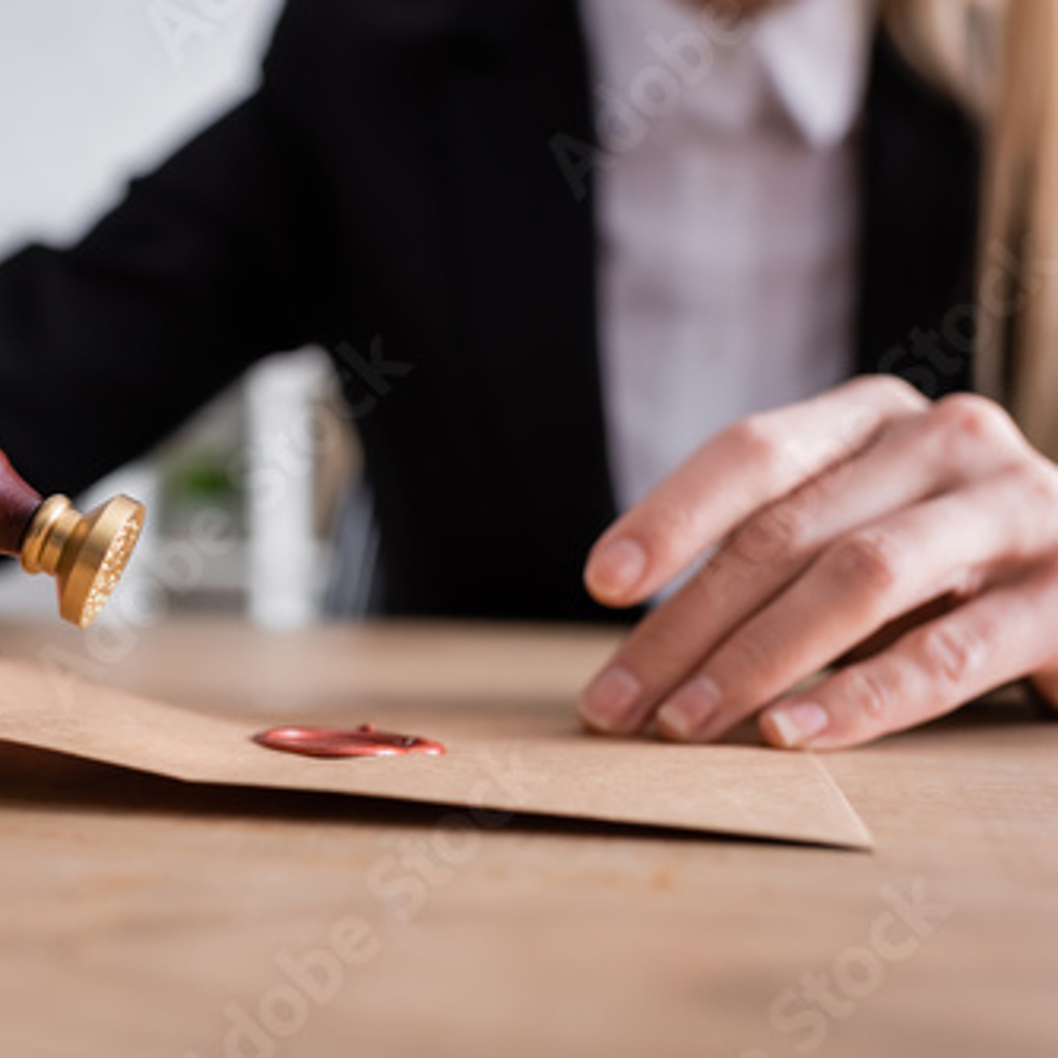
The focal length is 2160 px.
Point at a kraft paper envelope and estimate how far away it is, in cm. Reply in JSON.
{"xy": [457, 774], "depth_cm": 31.0}
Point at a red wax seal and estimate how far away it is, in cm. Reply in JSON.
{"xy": [346, 742], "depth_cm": 34.1}
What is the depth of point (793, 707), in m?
0.356
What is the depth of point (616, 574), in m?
0.371
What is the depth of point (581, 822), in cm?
30.0
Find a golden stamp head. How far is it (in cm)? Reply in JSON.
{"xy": [83, 552], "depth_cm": 31.9}
